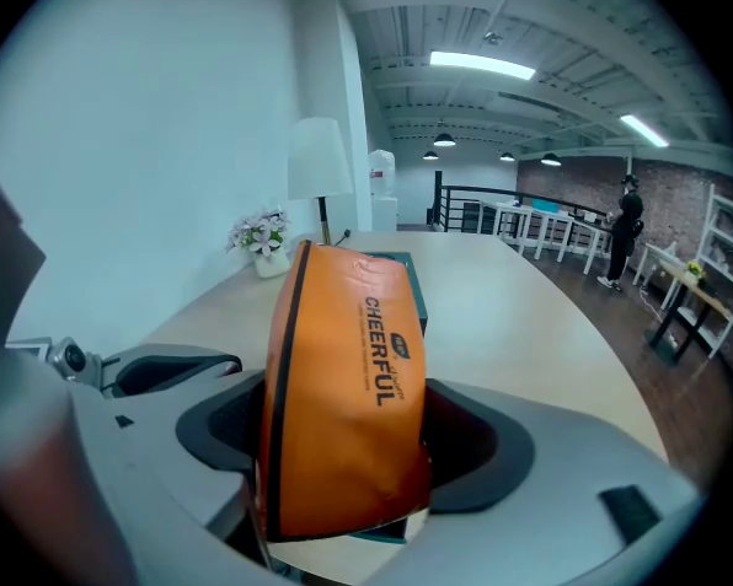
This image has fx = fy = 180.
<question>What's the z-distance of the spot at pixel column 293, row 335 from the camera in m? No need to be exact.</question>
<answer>0.08 m</answer>
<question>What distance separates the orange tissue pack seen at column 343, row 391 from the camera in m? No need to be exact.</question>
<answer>0.08 m</answer>
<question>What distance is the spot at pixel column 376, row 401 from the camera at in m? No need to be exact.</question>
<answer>0.08 m</answer>
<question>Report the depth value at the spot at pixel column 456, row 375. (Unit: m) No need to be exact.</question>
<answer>0.22 m</answer>
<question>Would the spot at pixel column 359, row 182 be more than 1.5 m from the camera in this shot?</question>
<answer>no</answer>
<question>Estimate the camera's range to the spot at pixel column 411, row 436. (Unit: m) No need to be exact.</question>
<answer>0.08 m</answer>
